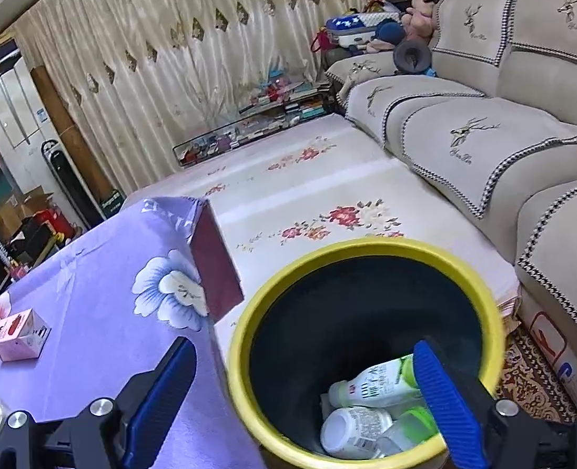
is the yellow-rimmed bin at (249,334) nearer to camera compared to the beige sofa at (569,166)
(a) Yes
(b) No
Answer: a
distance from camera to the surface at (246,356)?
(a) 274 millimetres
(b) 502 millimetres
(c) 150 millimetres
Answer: a
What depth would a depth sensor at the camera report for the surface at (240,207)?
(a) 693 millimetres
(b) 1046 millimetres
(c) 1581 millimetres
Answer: c
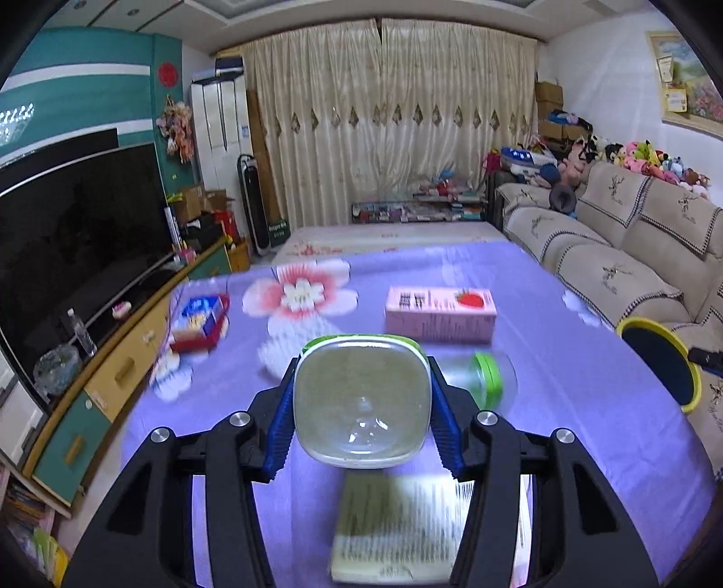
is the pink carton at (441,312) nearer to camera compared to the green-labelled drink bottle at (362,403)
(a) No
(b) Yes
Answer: a
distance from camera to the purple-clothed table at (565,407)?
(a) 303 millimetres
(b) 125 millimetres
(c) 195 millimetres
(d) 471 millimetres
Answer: c
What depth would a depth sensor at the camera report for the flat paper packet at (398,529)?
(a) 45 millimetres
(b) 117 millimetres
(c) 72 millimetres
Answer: b
